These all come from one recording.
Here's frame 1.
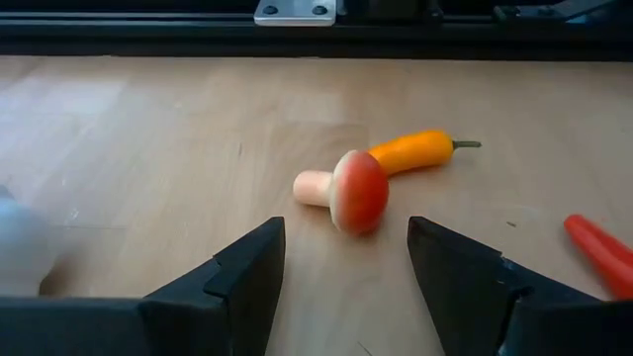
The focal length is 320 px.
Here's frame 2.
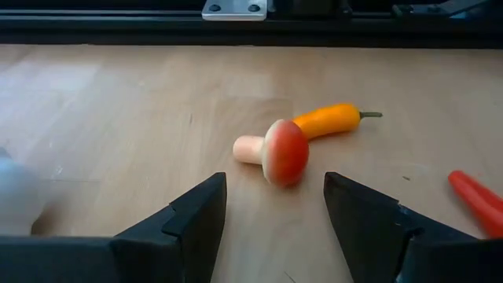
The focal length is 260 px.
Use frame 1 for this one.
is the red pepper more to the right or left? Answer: Right.
